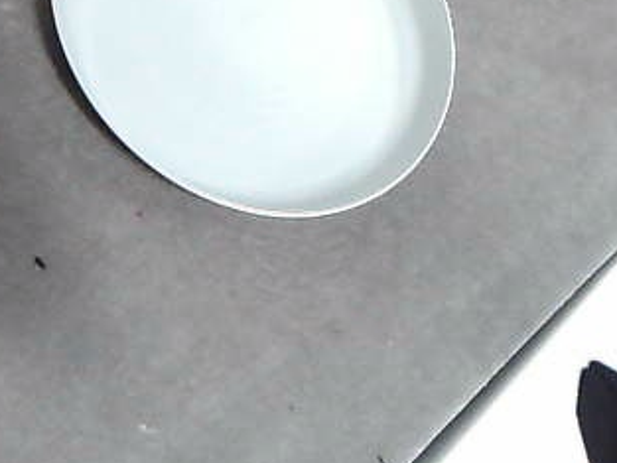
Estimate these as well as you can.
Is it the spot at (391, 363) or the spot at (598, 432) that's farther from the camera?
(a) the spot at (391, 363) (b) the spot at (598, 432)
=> (a) the spot at (391, 363)
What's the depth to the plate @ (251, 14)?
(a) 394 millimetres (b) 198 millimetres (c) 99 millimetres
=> (a) 394 millimetres
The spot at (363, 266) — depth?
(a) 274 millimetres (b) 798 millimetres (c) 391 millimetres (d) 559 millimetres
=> (c) 391 millimetres
